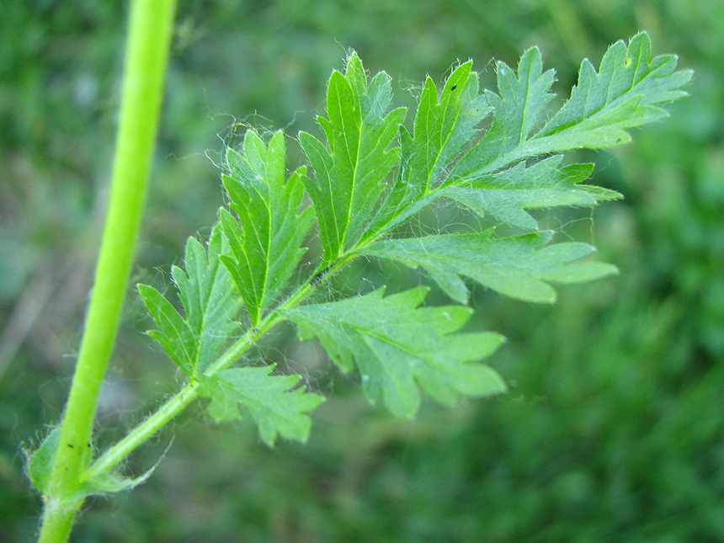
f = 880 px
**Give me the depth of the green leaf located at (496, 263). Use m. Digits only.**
0.12

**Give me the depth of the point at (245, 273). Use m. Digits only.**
0.13

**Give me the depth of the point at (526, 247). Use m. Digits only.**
0.12

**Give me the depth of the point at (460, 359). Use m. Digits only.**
0.11

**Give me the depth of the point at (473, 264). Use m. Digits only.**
0.12

